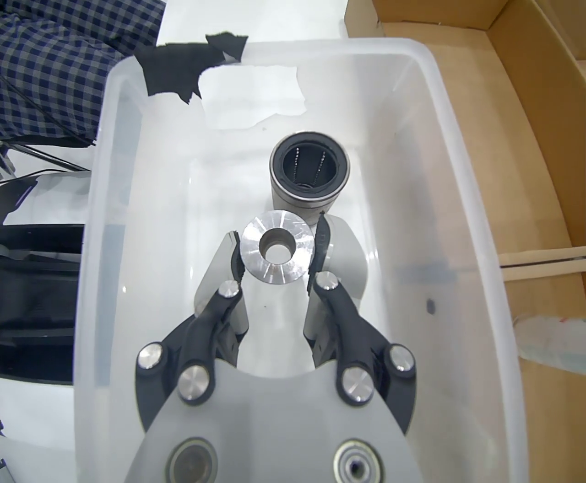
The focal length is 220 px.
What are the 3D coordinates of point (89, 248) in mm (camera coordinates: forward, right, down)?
(105, -101, 8)

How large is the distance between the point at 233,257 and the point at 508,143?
30.9 centimetres

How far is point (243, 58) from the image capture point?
0.126 m

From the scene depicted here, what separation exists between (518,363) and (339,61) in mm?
185

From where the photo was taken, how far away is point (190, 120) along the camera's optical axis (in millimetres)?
172

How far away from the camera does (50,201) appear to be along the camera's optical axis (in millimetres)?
436

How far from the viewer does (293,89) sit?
0.151 m

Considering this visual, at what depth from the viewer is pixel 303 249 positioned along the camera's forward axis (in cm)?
11.1

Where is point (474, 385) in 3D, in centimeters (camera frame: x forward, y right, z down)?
(10.1, 9.3, 7.8)

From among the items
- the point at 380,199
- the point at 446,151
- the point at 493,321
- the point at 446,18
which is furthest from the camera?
the point at 446,18

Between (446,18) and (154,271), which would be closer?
(154,271)

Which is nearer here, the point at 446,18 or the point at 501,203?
the point at 501,203

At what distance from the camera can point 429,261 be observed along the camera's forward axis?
132mm

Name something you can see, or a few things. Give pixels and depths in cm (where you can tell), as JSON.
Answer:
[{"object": "silver metal ring", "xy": [276, 253]}, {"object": "cylindrical bearing", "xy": [309, 175], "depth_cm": 16.0}]

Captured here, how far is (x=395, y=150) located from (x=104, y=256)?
0.646ft

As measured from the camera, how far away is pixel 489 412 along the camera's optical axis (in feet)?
0.300

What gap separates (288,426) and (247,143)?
0.206 metres

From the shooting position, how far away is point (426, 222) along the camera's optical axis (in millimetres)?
133
